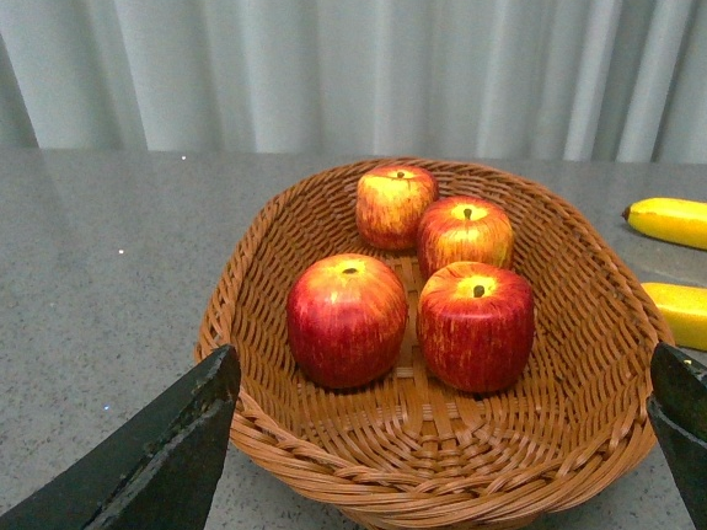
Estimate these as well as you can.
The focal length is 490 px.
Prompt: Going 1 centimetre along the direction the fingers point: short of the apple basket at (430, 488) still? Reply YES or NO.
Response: YES

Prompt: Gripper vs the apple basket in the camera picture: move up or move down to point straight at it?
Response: down

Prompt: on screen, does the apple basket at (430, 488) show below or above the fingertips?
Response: below

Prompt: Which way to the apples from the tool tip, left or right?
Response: right

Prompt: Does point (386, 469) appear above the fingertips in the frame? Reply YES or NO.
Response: NO

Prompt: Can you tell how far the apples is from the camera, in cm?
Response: about 24.6 centimetres

